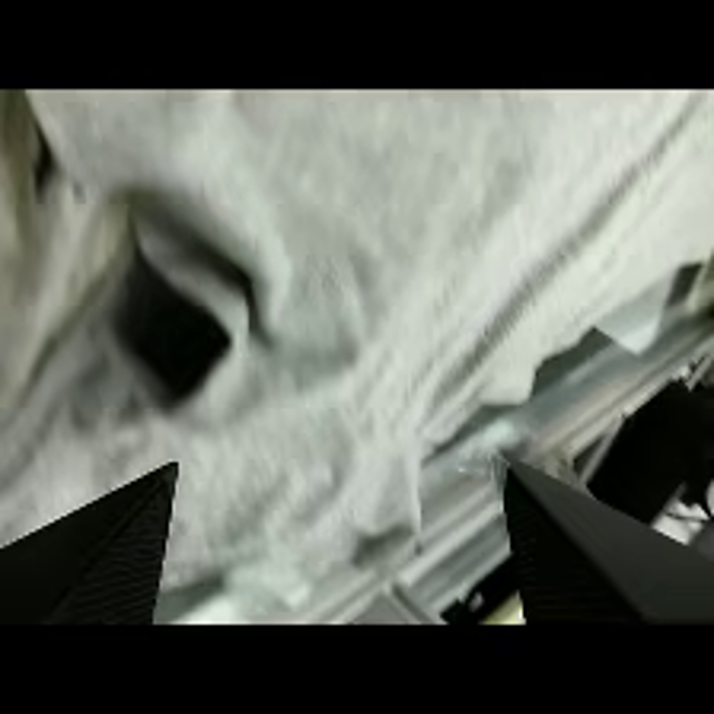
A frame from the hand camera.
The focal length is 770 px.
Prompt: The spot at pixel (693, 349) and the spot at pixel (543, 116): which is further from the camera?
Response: Of the spot at pixel (693, 349) and the spot at pixel (543, 116), the more distant from the viewpoint is the spot at pixel (693, 349).

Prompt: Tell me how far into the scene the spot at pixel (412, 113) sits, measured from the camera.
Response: Measured from the camera, the spot at pixel (412, 113) is 23.8 cm away.

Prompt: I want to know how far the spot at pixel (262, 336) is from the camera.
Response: The spot at pixel (262, 336) lies at roughly 25.2 cm from the camera.

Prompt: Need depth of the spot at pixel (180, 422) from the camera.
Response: The camera's distance to the spot at pixel (180, 422) comes out to 24.9 cm.

